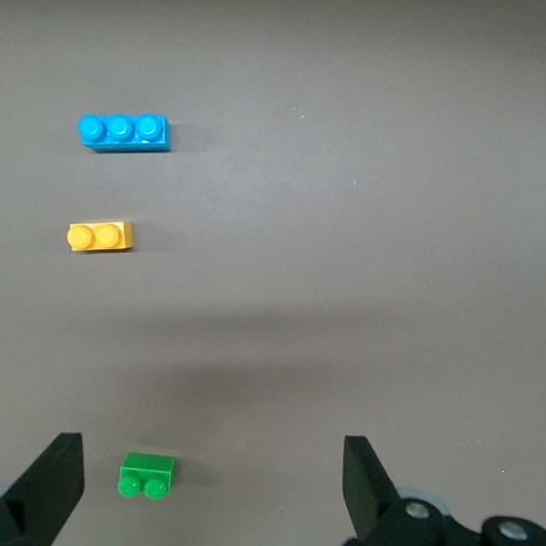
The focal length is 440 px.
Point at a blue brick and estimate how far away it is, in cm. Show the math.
Position in the image: (105, 133)
Edges: (80, 133), (170, 133)
Apparent size = 170 - 80 = 90 px
Real size ~ 9.8 cm
Distance = focal length * real size / apparent size = 440 * 9.8 / 90 = 47.9 cm
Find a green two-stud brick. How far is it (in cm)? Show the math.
Position in the image: (147, 472)
Edges: (120, 473), (172, 479)
Apparent size = sqrt((172 - 120)**2 + (479 - 473)**2) = 52 px
Real size ~ 6.4 cm
Distance = focal length * real size / apparent size = 440 * 6.4 / 52 = 54.2 cm
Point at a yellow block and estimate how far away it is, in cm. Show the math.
Position in the image: (101, 236)
Edges: (67, 238), (131, 234)
Apparent size = sqrt((131 - 67)**2 + (238 - 234)**2) = 64 px
Real size ~ 7.0 cm
Distance = focal length * real size / apparent size = 440 * 7.0 / 64 = 48.1 cm
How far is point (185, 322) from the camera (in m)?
0.556
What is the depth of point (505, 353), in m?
0.565
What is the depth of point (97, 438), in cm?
57.1
